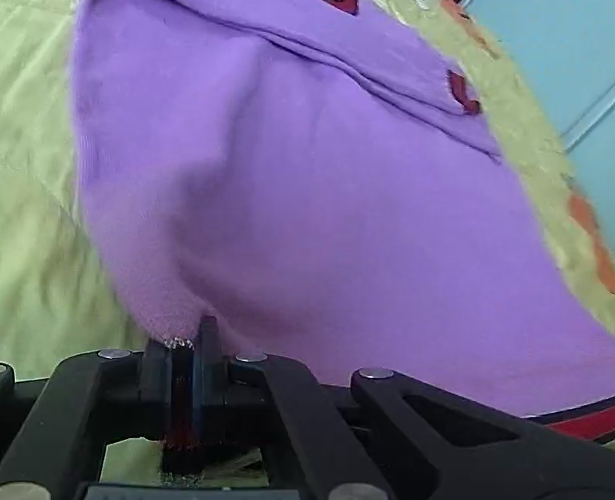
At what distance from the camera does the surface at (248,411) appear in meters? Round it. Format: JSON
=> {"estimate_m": 0.10}
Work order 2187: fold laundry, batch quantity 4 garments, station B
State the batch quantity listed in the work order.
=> 4 garments
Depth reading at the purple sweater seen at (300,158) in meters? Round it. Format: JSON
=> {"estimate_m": 0.36}
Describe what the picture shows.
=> A black robotic gripper is at the edge of a purple knit garment with dark red trim, which lies on a yellow-green patterned cloth.
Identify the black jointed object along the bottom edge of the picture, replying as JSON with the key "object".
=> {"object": "gripper"}
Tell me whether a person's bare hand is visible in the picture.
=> No, none is visible.
